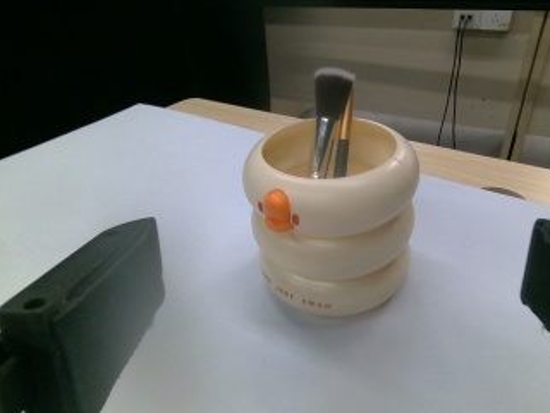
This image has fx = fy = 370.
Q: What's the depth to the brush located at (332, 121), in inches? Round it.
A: Approx. 9 inches
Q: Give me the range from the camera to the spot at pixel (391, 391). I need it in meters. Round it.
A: Approx. 0.19 meters
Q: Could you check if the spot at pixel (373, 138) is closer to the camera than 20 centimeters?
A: No
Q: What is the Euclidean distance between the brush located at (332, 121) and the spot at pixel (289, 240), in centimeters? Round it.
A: Approx. 8 centimeters
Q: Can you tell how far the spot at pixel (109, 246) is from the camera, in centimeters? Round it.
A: Approx. 8 centimeters
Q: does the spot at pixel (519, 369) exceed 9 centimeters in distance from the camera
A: Yes
